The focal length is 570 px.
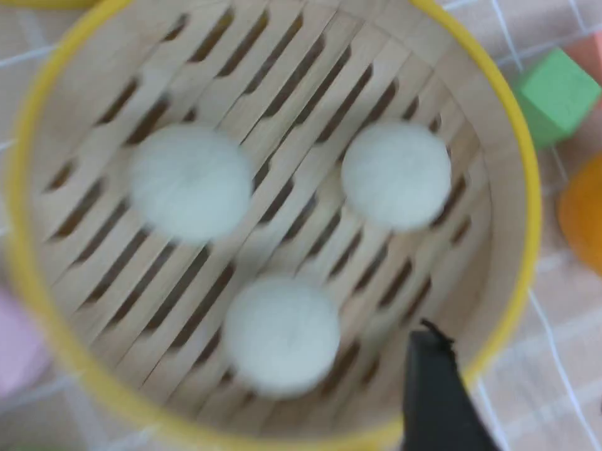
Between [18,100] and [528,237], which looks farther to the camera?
[18,100]

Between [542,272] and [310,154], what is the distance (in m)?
0.151

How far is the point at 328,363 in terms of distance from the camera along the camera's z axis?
0.789 feet

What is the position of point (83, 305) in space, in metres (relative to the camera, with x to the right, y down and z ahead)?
(-0.095, 0.035, 0.249)

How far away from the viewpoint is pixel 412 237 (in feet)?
0.911

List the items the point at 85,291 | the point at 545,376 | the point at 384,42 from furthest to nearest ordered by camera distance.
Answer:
the point at 545,376 > the point at 384,42 > the point at 85,291

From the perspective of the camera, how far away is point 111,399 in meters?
0.216

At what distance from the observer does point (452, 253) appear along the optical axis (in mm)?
280

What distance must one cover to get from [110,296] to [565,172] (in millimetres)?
256

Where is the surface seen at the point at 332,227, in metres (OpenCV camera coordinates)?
(0.015, 0.001, 0.274)

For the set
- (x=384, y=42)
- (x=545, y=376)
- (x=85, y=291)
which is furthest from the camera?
(x=545, y=376)

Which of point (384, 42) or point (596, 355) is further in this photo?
point (596, 355)

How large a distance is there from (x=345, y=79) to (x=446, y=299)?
11.9 cm

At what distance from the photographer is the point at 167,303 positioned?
10.22 inches

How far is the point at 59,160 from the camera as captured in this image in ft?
0.788

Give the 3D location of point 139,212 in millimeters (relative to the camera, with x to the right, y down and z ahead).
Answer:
(-67, -5, 236)

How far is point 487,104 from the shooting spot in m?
0.263

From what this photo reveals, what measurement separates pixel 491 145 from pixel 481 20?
9.6cm

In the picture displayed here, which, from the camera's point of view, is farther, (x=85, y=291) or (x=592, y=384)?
(x=592, y=384)

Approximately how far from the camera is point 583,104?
293 mm

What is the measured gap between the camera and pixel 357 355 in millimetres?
271

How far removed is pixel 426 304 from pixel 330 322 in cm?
6.2
